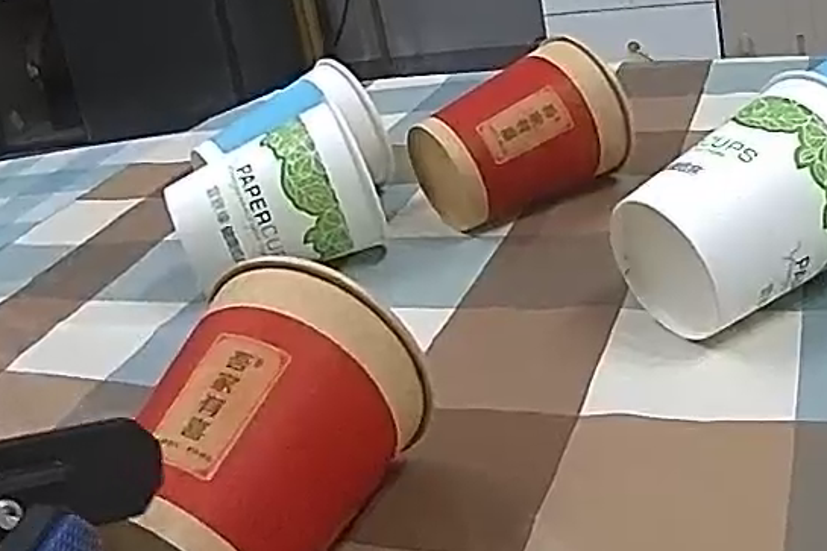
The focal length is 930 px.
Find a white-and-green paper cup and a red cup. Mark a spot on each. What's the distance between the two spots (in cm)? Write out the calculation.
White-and-green paper cup: at (786, 192), depth ≈ 28.8 cm
Red cup: at (289, 404), depth ≈ 21.7 cm
Offset across the image ≈ 15.4 cm
Depth offset = 28.8 − 21.7 = 7.1 cm
Total distance = √(offset across the image² + depth offset²) = √(15.4² + 7.1²) = 17.0 cm
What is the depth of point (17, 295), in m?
0.45
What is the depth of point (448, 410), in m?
0.30
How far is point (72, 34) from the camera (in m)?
2.09
